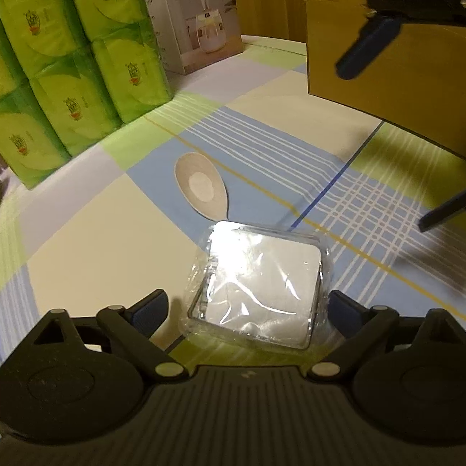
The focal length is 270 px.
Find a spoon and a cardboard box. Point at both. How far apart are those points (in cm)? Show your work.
Spoon: pixel (198, 178), depth ≈ 21.4 cm
Cardboard box: pixel (435, 83), depth ≈ 18.5 cm
Gap across the image ≈ 24.4 cm
Depth gap = 21.4 - 18.5 = 2.9 cm
Straight-line distance = sqrt(gap across the image^2 + depth gap^2) = sqrt(24.4^2 + 2.9^2) = 24.6 cm
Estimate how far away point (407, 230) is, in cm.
18.0
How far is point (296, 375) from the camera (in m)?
0.060
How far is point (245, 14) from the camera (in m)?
0.536
